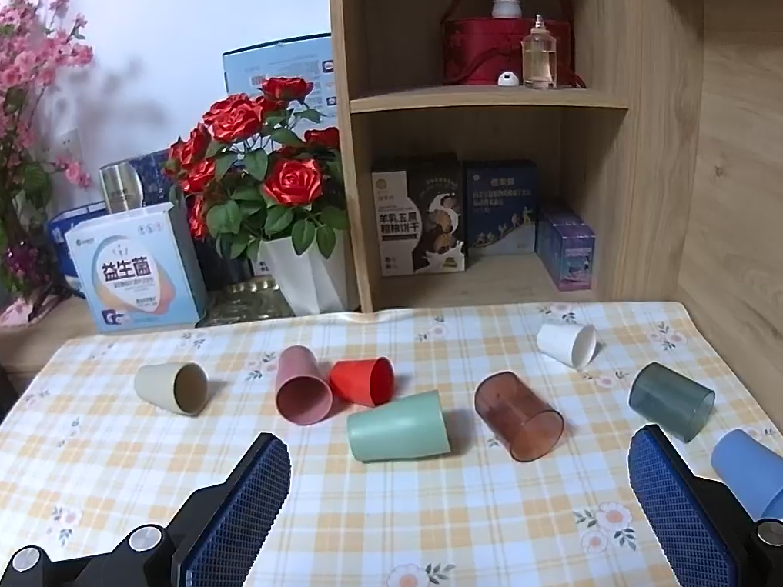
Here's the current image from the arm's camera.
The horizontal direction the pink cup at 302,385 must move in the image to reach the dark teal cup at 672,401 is right.
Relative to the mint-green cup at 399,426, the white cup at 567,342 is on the right in the image.
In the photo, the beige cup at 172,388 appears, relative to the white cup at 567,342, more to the left.
